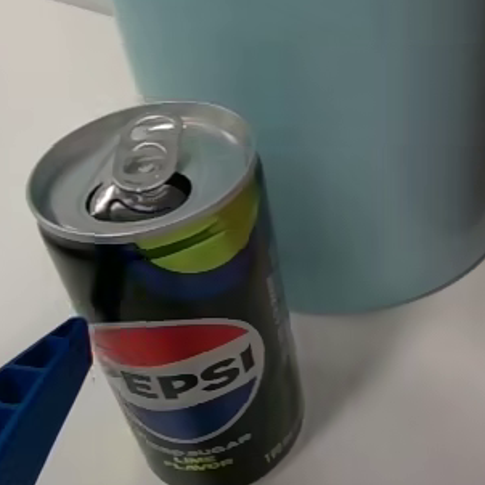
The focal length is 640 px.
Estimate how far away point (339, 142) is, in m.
0.192
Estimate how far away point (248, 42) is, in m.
0.176
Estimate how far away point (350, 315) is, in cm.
23.4
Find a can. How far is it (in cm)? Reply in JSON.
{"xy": [174, 323], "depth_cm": 13.9}
